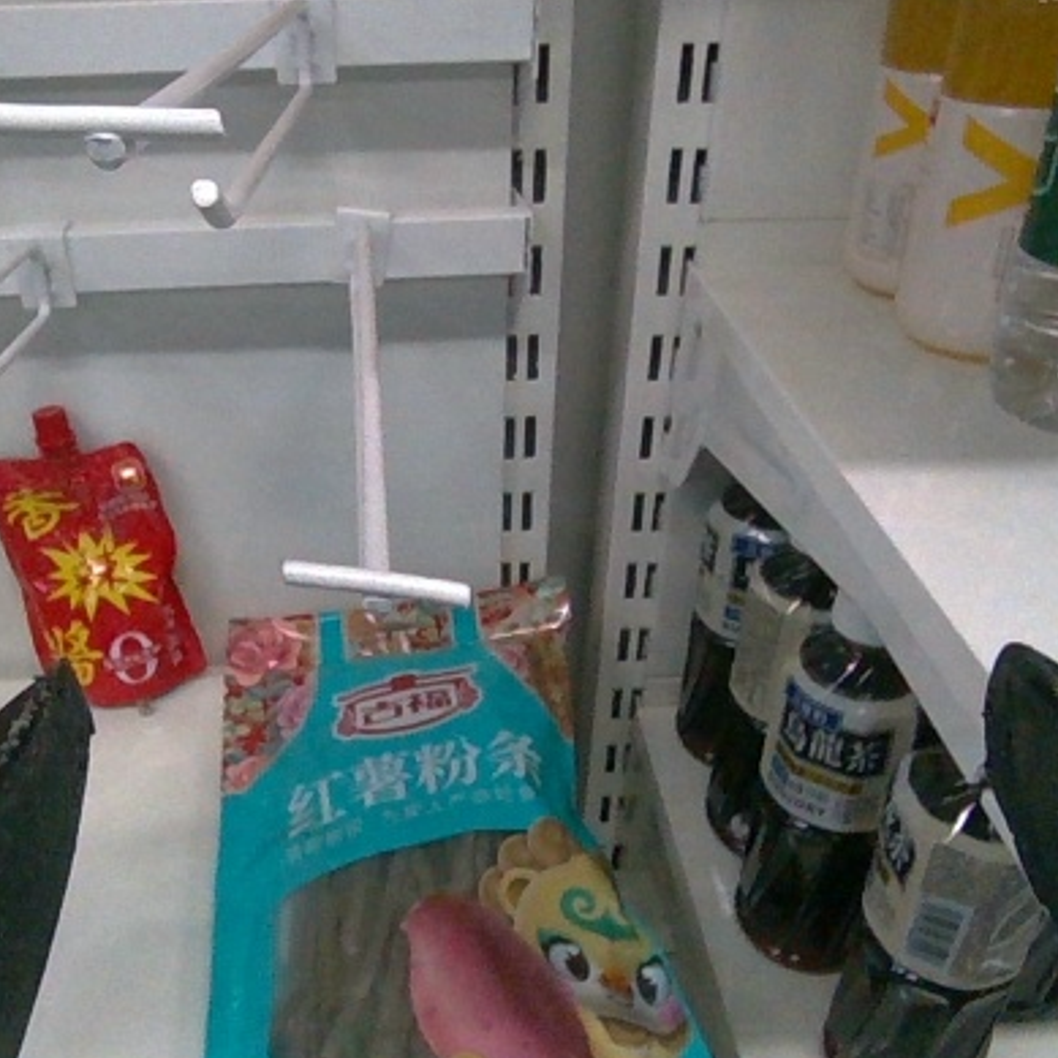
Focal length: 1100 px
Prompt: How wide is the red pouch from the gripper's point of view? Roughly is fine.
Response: 9 cm.

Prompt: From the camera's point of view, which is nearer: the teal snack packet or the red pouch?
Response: The teal snack packet.

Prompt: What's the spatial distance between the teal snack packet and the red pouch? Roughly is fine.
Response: 26 cm.

